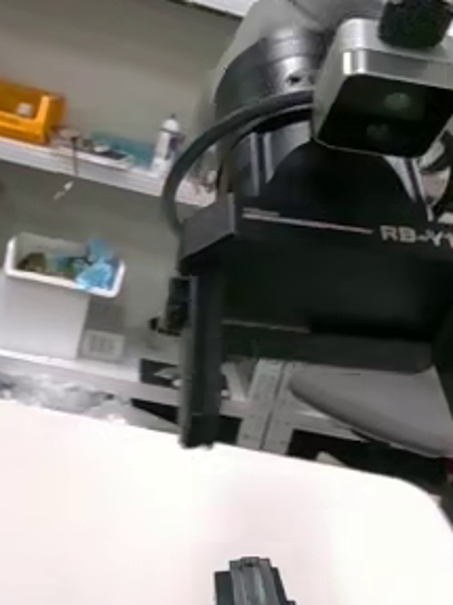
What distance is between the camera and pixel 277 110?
0.32 metres

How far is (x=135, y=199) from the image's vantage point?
2.93m

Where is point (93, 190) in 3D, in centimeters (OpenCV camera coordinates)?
(-45.3, -38.6, 289.6)

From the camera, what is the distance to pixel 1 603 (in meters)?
0.61

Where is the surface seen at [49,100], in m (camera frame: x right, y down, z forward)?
(-0.551, -0.636, 2.636)

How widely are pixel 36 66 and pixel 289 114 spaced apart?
273.0 centimetres

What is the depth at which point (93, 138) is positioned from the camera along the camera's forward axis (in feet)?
9.37

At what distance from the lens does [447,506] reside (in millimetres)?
2718

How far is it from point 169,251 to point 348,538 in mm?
2215

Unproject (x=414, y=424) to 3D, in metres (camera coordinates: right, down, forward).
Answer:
(0.491, 0.320, 2.136)

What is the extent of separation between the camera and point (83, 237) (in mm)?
2928

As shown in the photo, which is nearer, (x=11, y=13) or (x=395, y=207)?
(x=395, y=207)

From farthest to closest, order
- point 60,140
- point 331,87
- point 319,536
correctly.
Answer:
point 60,140 > point 319,536 > point 331,87

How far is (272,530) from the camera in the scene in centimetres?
81.6

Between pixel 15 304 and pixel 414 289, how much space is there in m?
2.47

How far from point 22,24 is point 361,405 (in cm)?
172.8

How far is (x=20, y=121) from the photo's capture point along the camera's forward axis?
2513 millimetres

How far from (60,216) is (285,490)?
213.7 cm

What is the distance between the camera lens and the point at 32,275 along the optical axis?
8.569 ft

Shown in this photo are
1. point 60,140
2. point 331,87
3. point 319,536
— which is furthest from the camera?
point 60,140

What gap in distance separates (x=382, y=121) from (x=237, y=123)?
6.5cm

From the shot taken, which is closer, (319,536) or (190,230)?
(190,230)

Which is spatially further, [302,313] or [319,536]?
[319,536]
